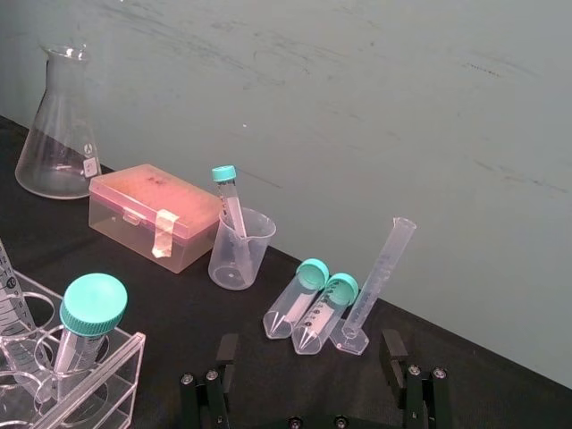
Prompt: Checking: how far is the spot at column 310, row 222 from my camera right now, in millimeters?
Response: 705 mm.

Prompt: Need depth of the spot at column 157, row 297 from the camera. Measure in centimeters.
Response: 31.3 cm.

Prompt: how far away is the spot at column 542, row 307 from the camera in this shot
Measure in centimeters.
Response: 60.3 cm.

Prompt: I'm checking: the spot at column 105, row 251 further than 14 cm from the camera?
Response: Yep.

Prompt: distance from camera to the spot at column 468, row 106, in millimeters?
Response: 542 mm.

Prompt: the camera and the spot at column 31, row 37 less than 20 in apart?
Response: Nope.

